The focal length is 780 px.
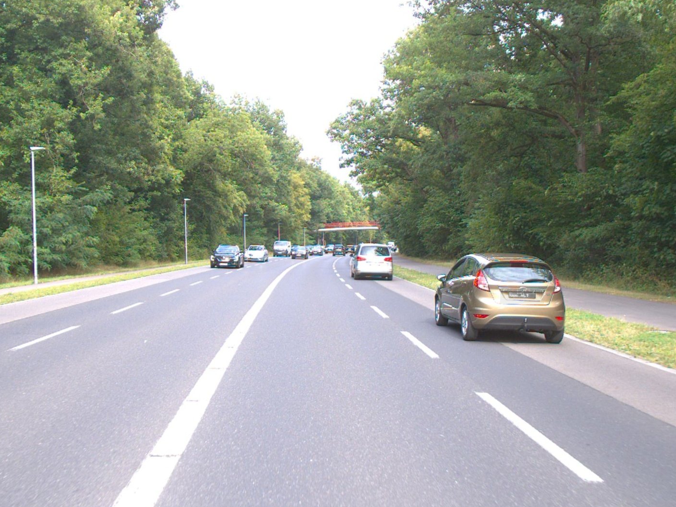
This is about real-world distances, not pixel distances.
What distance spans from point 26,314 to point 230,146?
5468 centimetres

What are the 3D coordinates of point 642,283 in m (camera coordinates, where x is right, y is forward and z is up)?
(10.85, 28.28, -1.02)

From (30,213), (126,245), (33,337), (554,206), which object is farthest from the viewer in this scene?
(126,245)

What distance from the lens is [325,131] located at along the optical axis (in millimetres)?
75413

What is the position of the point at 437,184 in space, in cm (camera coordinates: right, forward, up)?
(933, 7335, 615)

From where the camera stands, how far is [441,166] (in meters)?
65.3

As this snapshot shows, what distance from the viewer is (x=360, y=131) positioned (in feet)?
235

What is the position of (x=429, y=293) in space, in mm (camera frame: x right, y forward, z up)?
(3108, 26781, -1303)

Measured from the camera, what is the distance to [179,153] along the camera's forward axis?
232ft

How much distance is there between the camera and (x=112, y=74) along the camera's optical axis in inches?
1695

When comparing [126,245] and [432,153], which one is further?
[432,153]

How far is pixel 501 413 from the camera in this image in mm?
7374

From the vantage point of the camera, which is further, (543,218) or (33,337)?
(543,218)

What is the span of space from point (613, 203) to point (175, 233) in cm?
4387

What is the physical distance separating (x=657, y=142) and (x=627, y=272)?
6.34 metres

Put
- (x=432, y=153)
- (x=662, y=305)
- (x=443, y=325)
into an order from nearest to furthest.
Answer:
(x=443, y=325), (x=662, y=305), (x=432, y=153)

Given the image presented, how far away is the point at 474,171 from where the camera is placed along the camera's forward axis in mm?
45231

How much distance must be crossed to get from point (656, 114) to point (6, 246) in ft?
90.7

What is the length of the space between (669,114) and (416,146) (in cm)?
4629

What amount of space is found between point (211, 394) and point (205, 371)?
1389 mm

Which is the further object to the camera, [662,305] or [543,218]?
[543,218]

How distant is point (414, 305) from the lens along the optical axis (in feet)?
68.1

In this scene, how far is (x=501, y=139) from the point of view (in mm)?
42333
